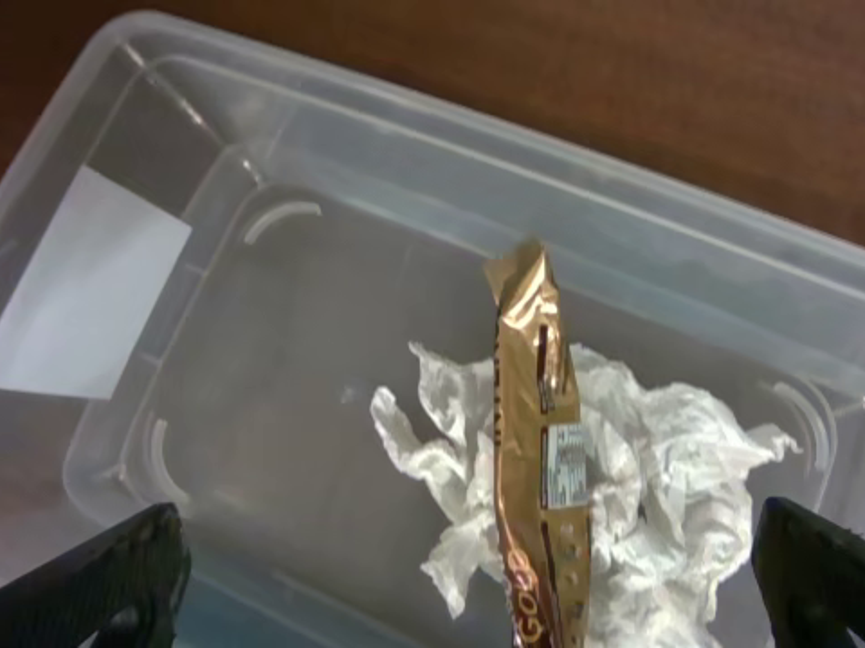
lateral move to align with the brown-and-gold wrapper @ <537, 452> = right 2.3 cm
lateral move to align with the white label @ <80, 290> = left 14.6 cm
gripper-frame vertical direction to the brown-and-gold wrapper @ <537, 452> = down
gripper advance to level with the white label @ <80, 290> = 12.8 cm
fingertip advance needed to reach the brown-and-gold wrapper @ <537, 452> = 9.8 cm
